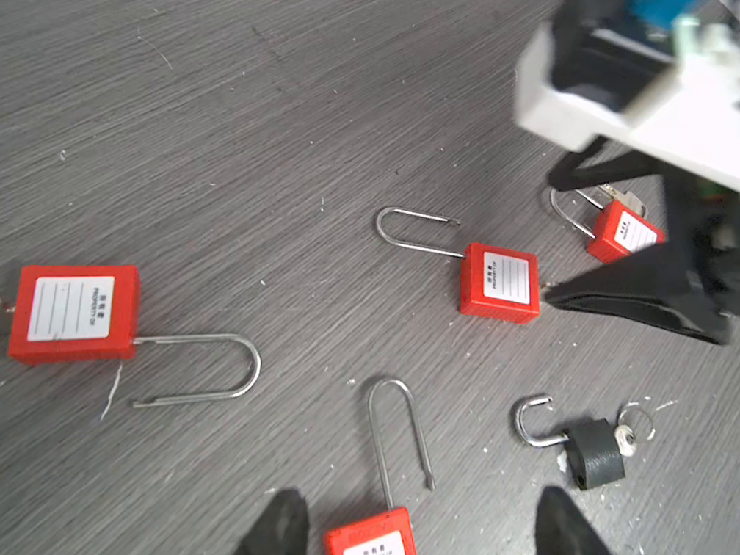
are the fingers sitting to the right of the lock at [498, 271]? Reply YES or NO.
NO
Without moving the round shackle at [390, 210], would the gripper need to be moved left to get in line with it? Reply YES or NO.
YES
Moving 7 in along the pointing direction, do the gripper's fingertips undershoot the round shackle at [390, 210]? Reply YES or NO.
YES
